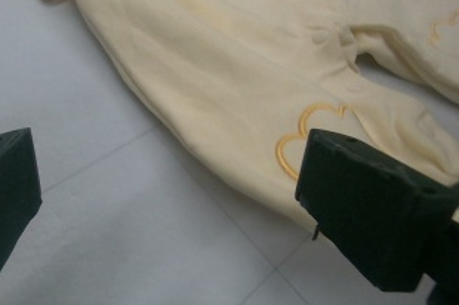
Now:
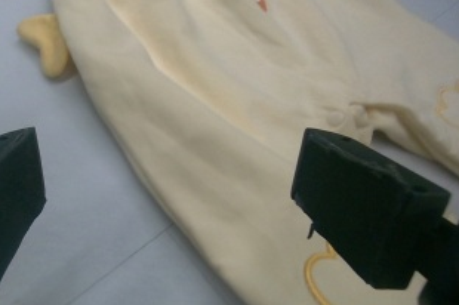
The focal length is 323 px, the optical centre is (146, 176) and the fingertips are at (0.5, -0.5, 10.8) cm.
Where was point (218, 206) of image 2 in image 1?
[196, 97]
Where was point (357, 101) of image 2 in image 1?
[344, 22]
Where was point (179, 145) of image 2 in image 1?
[162, 46]
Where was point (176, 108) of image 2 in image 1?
[160, 13]
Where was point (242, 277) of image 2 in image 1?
[214, 154]
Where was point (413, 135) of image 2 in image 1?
[401, 57]
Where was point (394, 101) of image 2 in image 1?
[382, 22]
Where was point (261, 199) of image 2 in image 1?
[237, 90]
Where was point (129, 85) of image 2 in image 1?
out of view
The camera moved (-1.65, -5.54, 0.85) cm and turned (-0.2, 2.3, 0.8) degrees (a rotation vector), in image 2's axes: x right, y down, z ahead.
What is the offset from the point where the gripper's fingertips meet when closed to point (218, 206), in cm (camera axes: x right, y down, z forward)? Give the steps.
Same point in image 1: (196, 97)
Lens distortion: small
Corrected for the turn = (196, 97) rotated by (0.2, -2.3, -0.8) degrees = (182, 96)
Shift in y = 96 − 206 = -110 px
Pixels from centre = 96 − 176 = -80 px
Depth = (focal length × move down − pixels from centre × move ahead) ÷ shift = (323 × (-5.54) − (-80) × 0.85) ÷ (-110) = (-1789.42 − (-68)) ÷ (-110) = -1721.42 ÷ (-110) = 15.6 cm
Right of the camera = (x − centre x) × depth ÷ focal length = (218 − 146) × 15.6 ÷ 323 = 3.5 cm
Down from the camera = (y − centre y) × depth ÷ focal length = (206 − 176) × 15.6 ÷ 323 = 1.4 cm
Offset = (right, down, depth) − fingertips = (3.5, 1.4, 15.6) − (0.5, -0.5, 10.8) = (3.0, 1.9, 4.8) cm
If I closed now, would that point be between the fingertips? no
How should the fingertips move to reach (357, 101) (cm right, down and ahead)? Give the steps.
Same point in image 1: (344, 22)
Lens distortion: small
Corrected for the turn = (344, 22) rotated by (0.2, -2.3, -0.8) degrees = (325, 22)
Shift in y = 22 − 101 = -79 px
Pixels from centre = 22 − 176 = -154 px
Depth = (focal length × move down − pixels from centre × move ahead) ÷ shift = (323 × (-5.54) − (-154) × 0.85) ÷ (-79) = (-1789.42 − (-130.9)) ÷ (-79) = -1658.52 ÷ (-79) = 21.0 cm
Right of the camera ≈ 13.9 cm
Down from the camera ≈ -4.9 cm
Offset = (right, down, depth) − fingertips = (13.9, -4.9, 21.0) − (0.5, -0.5, 10.8) = (13.4, -4.4, 10.2) cm
If I closed now, would that point be between the fingertips? no
